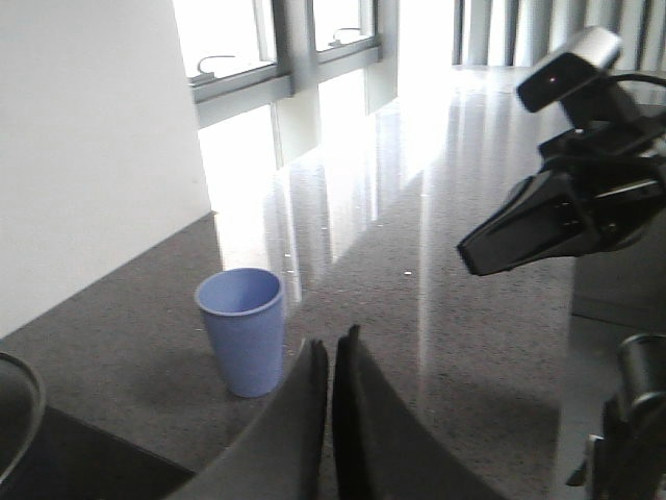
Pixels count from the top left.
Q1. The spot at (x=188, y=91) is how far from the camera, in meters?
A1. 0.819 m

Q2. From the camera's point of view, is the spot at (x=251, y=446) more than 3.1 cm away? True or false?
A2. true

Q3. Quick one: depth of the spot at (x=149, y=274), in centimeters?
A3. 73.0 cm

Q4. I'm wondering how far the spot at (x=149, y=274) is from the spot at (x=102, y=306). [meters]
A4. 0.085 m

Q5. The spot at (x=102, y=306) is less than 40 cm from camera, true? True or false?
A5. false

